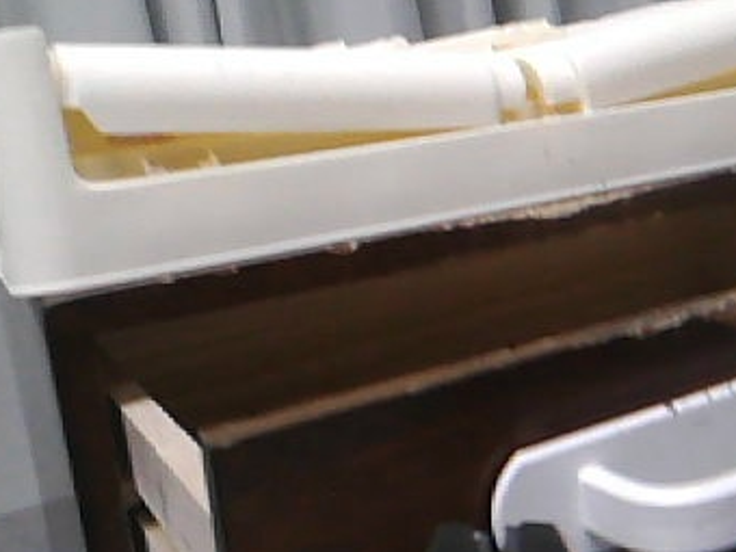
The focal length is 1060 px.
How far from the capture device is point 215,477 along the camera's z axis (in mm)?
200

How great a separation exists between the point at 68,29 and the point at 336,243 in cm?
54.2

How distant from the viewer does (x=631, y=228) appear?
35.7 centimetres

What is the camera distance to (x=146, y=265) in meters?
0.30

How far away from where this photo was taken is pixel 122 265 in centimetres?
30.2

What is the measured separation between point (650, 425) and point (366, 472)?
0.218 feet

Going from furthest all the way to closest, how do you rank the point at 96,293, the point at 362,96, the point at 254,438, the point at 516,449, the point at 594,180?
1. the point at 594,180
2. the point at 362,96
3. the point at 96,293
4. the point at 516,449
5. the point at 254,438

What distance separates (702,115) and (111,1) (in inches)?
21.38

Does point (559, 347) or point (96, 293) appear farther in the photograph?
point (96, 293)

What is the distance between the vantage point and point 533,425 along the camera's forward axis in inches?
8.93

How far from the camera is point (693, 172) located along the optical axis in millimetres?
366

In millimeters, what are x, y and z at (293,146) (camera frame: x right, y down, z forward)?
(-22, -38, 322)

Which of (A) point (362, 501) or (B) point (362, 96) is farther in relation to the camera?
(B) point (362, 96)

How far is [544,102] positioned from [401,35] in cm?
54.6

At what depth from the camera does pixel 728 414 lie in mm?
241

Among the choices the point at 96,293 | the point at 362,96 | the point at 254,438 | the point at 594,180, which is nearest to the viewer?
the point at 254,438

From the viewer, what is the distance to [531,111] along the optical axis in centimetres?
35.1

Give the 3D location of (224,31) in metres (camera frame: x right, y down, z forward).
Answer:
(-0.107, -0.184, 0.827)

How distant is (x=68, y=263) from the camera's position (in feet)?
0.98

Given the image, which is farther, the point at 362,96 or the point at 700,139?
the point at 700,139

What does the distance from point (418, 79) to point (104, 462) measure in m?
0.15

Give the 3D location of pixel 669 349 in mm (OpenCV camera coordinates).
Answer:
(69, 17, 239)

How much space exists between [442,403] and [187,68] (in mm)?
141
